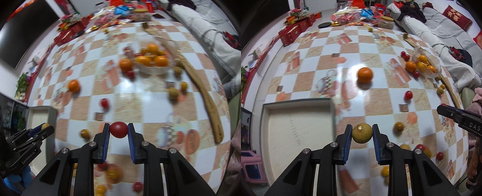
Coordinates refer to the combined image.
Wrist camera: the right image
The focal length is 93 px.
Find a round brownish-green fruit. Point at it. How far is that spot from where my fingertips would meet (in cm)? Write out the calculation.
Where the fingertips would meet: pixel (362, 127), depth: about 13.1 cm
Round brownish-green fruit: pixel (362, 135), depth: about 9.7 cm
Forward = object depth - fingertip depth = 9.7 - 13.1 = -3.4 cm
Right of the fingertips: about 0.0 cm
Down from the fingertips: about 0.1 cm
Total distance = sqrt(forward^2 + right^2 + down^2) = sqrt((-3.4)^2 + 0.0^2 + 0.1^2) = 3.4 cm
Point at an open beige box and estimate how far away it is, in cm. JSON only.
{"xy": [298, 128], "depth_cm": 16.0}
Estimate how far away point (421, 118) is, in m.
0.196
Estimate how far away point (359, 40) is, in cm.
29.2
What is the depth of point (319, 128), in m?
0.168
